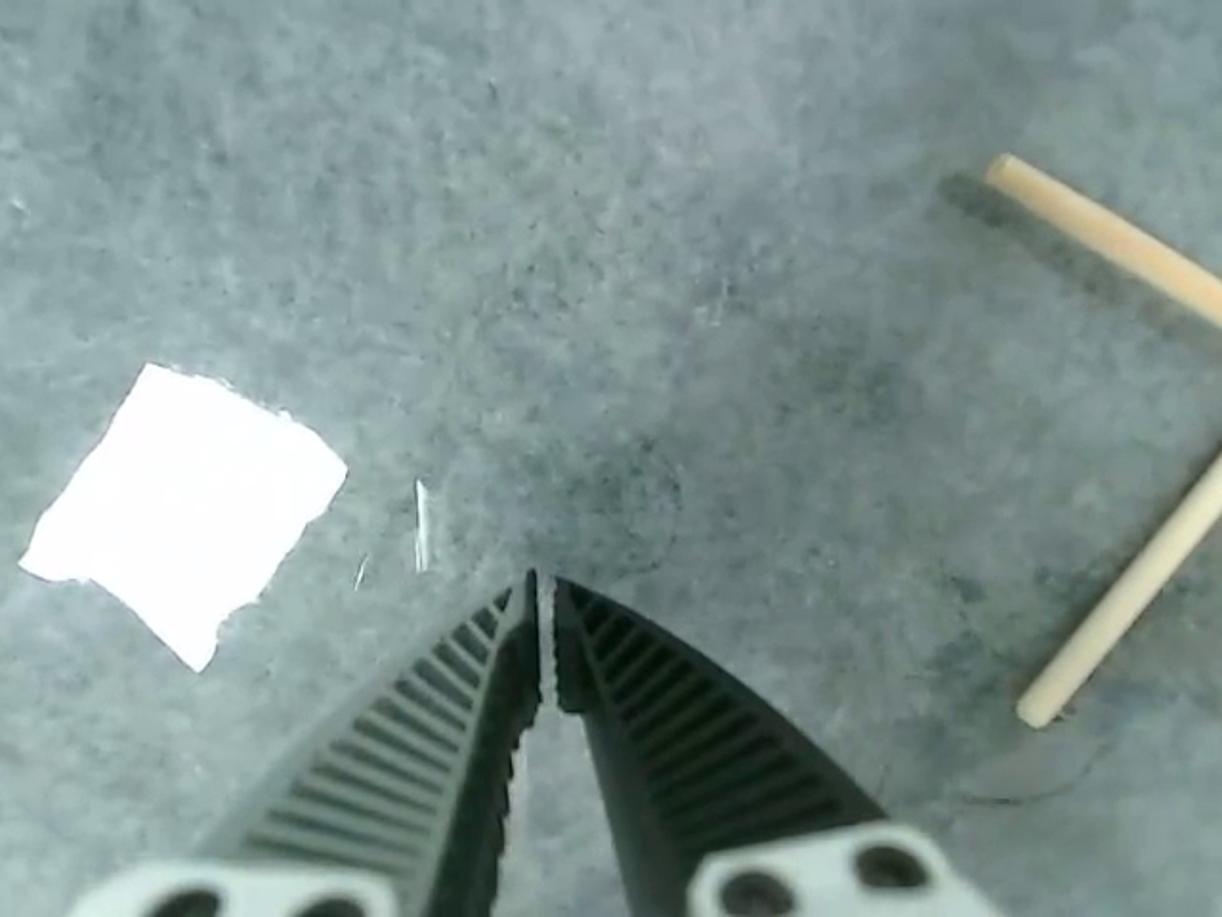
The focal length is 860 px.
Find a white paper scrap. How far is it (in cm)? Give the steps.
Location: (184, 507)
Edges: (122, 601), (257, 405)
Span in pixels = √((257 - 122)² + (601 - 405)²) = 238 px
Physical span ≈ 3.9 cm
Depth = focal length · physical span / span in pixels = 860 · 3.9 / 238 = 14.1 cm
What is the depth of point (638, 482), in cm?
14.2
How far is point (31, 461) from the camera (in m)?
0.132
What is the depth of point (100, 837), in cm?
14.6
